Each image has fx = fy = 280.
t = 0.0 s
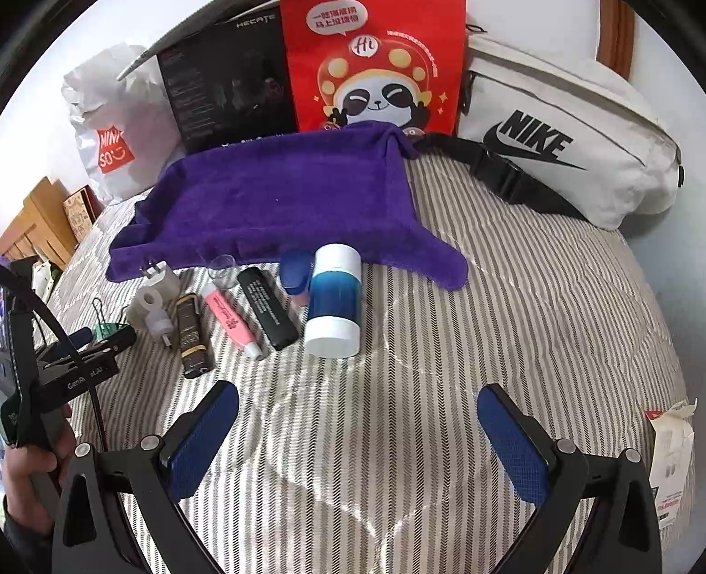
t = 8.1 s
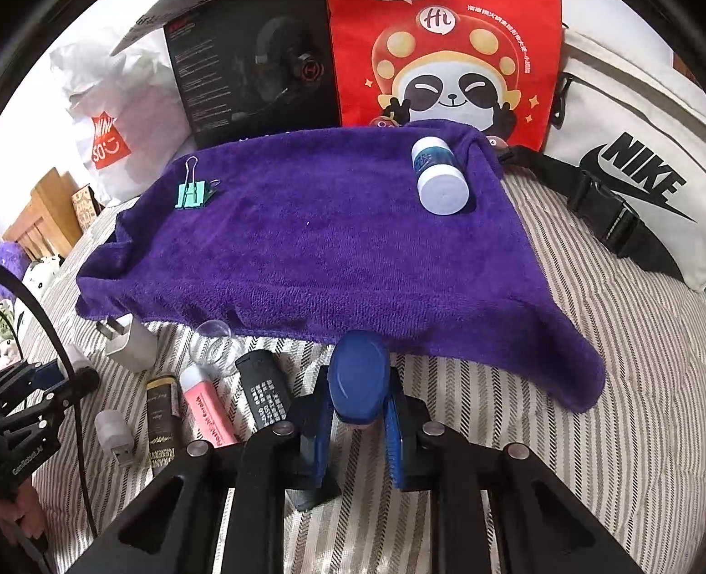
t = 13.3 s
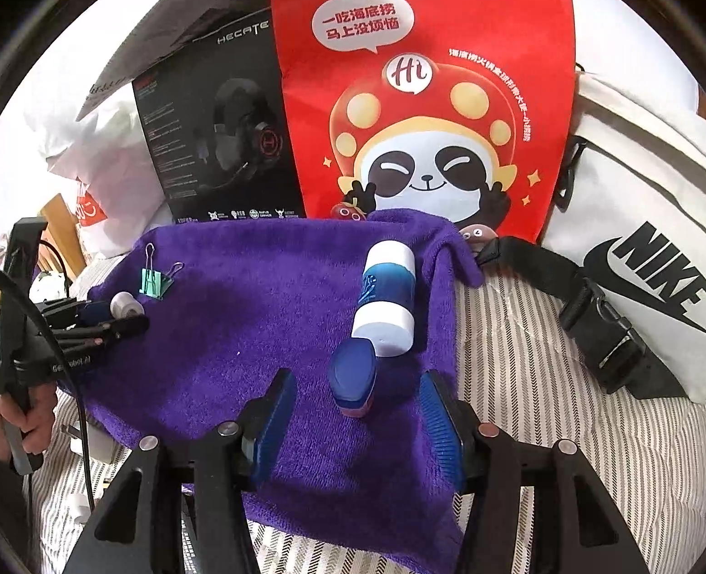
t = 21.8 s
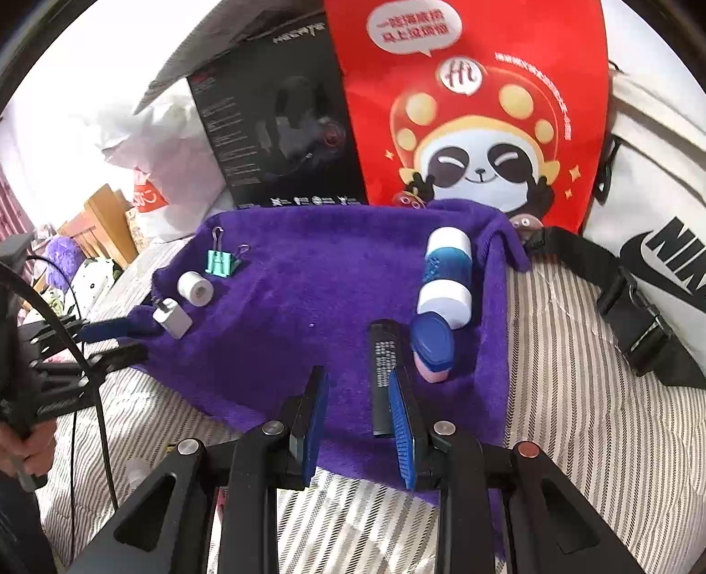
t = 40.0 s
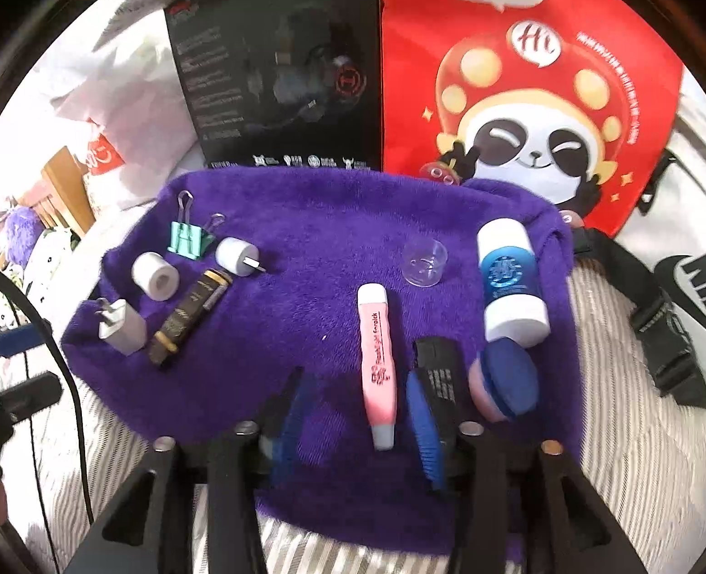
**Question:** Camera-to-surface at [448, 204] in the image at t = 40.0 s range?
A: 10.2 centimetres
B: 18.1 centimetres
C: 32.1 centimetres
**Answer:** B: 18.1 centimetres

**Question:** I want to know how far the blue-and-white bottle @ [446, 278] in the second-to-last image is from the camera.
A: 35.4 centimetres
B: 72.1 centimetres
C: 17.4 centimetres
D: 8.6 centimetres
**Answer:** C: 17.4 centimetres

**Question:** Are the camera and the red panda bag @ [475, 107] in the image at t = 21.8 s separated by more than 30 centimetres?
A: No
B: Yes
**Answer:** A: No

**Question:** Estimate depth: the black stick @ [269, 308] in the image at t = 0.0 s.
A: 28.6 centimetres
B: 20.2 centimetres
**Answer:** B: 20.2 centimetres

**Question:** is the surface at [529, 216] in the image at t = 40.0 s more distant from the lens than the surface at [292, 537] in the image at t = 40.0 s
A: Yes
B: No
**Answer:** A: Yes

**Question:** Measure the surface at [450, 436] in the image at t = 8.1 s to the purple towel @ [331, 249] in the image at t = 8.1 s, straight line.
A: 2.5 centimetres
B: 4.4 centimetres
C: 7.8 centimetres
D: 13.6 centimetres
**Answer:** D: 13.6 centimetres

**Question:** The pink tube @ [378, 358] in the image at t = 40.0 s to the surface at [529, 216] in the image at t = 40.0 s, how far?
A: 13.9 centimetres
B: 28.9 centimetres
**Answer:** A: 13.9 centimetres

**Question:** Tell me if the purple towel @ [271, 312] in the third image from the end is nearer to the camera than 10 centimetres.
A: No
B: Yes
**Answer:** A: No

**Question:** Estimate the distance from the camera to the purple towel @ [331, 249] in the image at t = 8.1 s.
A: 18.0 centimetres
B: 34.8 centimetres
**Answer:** A: 18.0 centimetres

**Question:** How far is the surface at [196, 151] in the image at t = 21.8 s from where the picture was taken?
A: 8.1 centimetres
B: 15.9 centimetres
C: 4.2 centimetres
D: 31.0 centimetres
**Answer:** D: 31.0 centimetres

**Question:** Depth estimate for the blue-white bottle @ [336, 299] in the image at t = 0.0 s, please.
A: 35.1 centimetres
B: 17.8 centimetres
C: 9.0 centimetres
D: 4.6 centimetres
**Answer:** B: 17.8 centimetres

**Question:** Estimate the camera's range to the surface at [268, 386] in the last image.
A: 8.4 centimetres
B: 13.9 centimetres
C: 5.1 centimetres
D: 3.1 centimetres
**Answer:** B: 13.9 centimetres

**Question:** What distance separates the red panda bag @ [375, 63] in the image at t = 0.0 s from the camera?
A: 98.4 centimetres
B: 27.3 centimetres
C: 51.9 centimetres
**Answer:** B: 27.3 centimetres

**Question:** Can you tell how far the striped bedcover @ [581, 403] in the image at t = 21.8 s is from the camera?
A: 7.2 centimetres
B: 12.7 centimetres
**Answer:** B: 12.7 centimetres

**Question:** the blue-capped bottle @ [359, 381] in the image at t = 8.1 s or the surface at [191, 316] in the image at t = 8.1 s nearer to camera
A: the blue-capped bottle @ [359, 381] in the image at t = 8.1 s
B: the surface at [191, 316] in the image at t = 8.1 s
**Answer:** A: the blue-capped bottle @ [359, 381] in the image at t = 8.1 s

